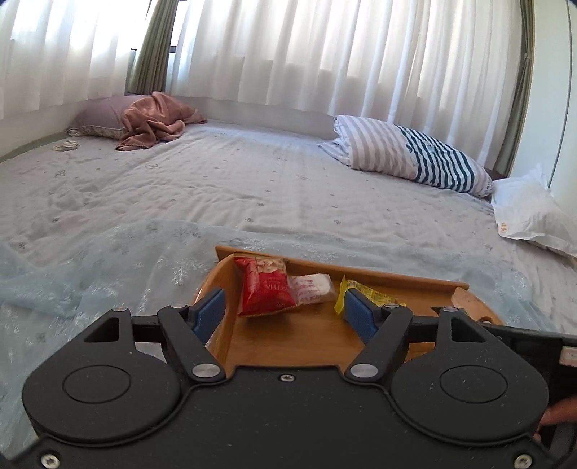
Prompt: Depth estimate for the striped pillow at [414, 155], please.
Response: 41.6 inches or so.

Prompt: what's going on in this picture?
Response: a black two-fingered gripper is in front of a brown tray holding a few colorful packets, with a pale bed, some pillows and white curtains behind it.

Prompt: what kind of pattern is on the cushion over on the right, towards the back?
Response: dark and white stripes

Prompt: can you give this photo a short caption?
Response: a black gripper reaching toward a tray of small packets on a bed.

